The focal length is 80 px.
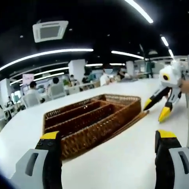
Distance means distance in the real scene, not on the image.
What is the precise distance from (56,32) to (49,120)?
2.391m

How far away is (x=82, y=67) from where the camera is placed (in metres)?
3.952

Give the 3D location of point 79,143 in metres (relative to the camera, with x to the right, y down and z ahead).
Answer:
(-0.035, 0.104, 0.156)

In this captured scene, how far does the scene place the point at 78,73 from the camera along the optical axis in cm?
386.1

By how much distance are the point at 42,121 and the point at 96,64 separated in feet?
14.373

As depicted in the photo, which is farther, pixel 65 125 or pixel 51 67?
pixel 51 67

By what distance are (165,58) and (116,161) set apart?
5.343 m

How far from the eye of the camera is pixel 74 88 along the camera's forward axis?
2.689 meters

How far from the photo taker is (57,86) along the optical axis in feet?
7.212

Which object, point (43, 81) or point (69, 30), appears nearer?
point (69, 30)

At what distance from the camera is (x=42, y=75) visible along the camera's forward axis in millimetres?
3986

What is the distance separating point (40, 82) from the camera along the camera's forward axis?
3.913 metres

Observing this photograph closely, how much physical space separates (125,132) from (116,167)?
0.111m

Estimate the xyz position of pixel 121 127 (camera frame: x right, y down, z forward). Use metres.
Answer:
(0.076, 0.096, 0.221)

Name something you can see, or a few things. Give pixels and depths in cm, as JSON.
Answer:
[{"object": "wicker tray", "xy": [92, 118], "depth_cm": 26.9}, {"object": "white worktop", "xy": [128, 157], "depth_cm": 11.6}]

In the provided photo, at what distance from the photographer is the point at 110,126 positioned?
0.200 m

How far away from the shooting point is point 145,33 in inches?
84.43

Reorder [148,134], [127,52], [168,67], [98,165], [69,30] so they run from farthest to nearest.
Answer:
[127,52]
[69,30]
[168,67]
[148,134]
[98,165]
